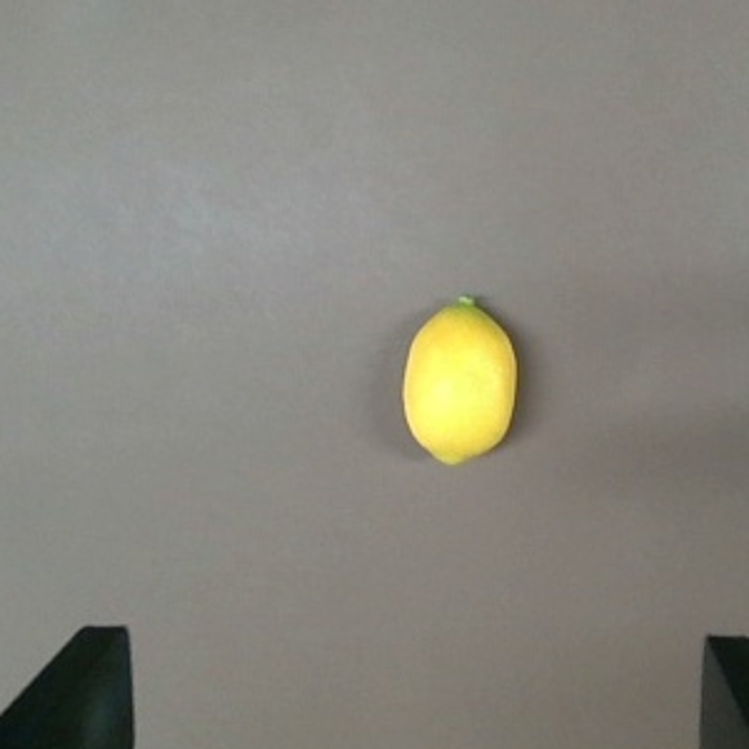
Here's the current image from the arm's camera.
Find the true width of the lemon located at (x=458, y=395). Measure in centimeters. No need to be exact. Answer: 6 centimetres.
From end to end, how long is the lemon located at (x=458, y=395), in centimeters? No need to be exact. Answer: 9 centimetres.
